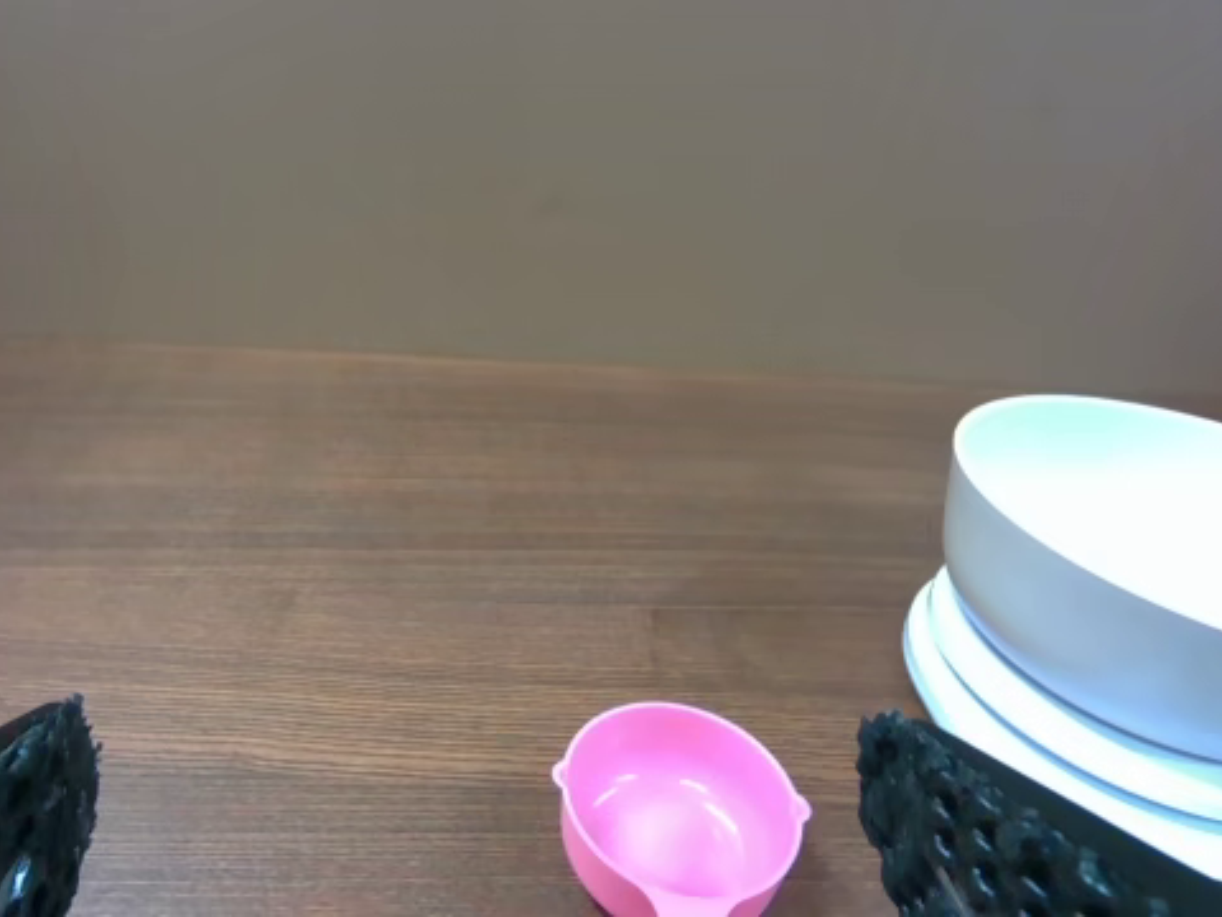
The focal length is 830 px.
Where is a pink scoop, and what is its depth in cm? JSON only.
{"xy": [686, 813], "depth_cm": 27.9}
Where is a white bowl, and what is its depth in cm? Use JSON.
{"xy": [1126, 513], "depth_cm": 36.3}
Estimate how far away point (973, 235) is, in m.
0.573
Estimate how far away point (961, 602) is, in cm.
31.9
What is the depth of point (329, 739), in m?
0.304
